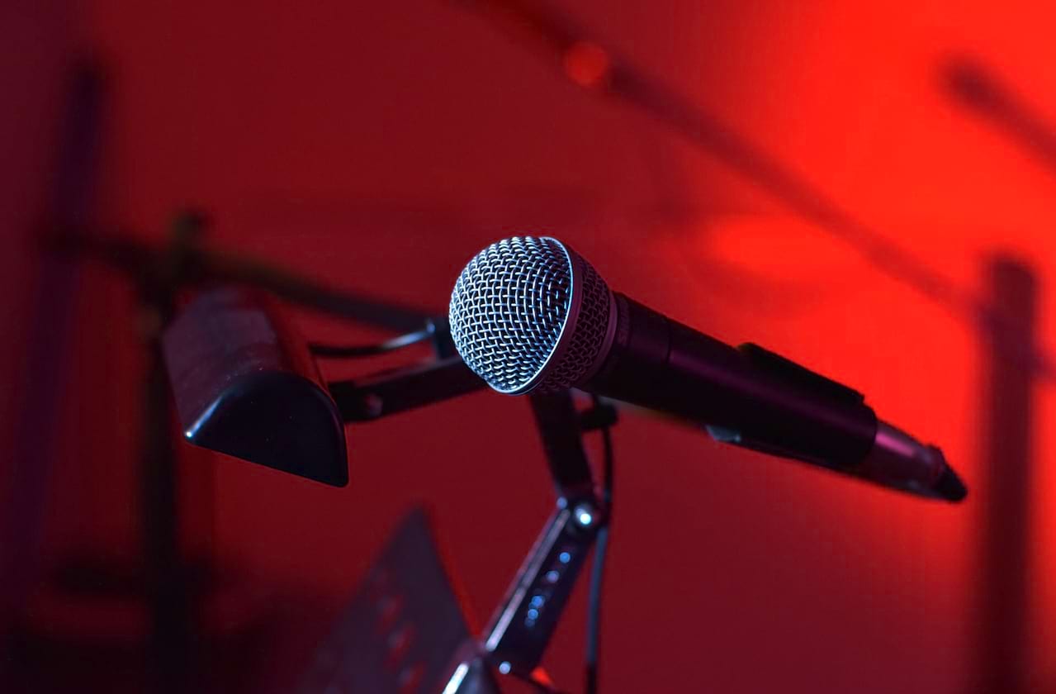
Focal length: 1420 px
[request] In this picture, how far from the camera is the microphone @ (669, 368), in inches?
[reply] I'd estimate 19.0 inches.
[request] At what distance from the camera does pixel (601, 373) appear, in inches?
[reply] Pixel (601, 373) sits about 18.6 inches away.
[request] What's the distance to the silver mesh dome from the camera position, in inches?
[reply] Its depth is about 18.4 inches.
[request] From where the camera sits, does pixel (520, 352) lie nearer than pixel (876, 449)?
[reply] yes
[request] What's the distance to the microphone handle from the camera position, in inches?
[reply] The camera is 19.6 inches from the microphone handle.
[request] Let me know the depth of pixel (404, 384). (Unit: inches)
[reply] Approximately 21.1 inches.
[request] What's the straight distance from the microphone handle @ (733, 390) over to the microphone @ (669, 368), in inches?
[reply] Around 1.2 inches, point to point.
